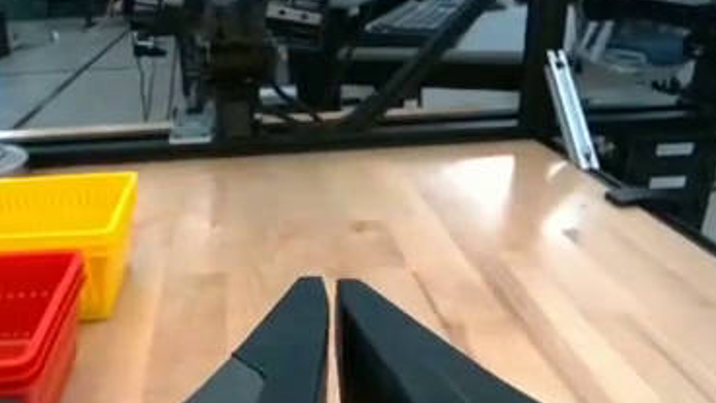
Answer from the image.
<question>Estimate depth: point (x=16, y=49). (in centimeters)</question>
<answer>532.3</answer>
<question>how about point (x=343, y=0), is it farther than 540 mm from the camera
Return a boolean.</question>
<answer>true</answer>
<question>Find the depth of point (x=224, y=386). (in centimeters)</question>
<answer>6.5</answer>
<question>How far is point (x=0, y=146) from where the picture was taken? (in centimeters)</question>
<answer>63.9</answer>
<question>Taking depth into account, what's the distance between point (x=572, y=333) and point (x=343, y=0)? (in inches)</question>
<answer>29.8</answer>
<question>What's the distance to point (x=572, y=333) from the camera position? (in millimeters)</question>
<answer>411</answer>
